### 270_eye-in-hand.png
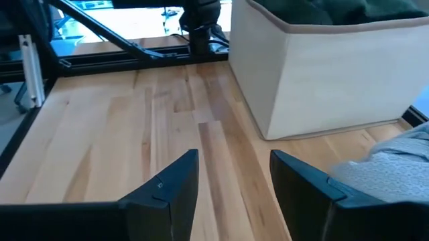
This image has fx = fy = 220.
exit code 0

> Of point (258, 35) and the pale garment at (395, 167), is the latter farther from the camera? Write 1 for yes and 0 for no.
0
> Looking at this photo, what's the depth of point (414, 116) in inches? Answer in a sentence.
From the viewpoint of this photo, point (414, 116) is 16.6 in away.
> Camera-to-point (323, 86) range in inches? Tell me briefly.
Measured from the camera, point (323, 86) is 12.3 in away.
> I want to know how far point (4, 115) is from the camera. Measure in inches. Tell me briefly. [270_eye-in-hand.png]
The camera's distance to point (4, 115) comes out to 17.4 in.
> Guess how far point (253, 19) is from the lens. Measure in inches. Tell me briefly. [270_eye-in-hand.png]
The photo places point (253, 19) at a depth of 13.9 in.
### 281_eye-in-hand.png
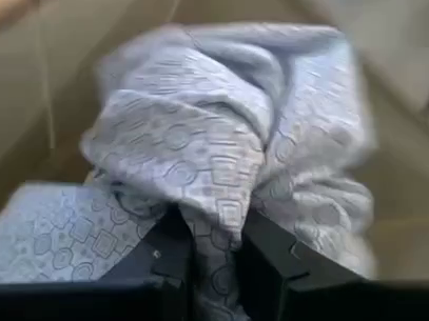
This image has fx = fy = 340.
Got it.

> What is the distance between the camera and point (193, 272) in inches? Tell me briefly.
Measured from the camera, point (193, 272) is 3.2 in away.
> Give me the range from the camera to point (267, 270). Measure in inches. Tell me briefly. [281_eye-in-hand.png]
Point (267, 270) sits 2.7 in from the camera.
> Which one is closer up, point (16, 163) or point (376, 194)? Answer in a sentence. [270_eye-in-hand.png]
Of the two, point (16, 163) and point (376, 194), the one nearest the camera is point (376, 194).
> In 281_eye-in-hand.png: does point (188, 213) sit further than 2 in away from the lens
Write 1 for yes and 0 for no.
1
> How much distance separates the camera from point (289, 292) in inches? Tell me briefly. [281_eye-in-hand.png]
The distance from the camera to point (289, 292) is 2.3 in.
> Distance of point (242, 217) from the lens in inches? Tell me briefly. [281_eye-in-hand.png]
Point (242, 217) lies at roughly 3.2 in from the camera.
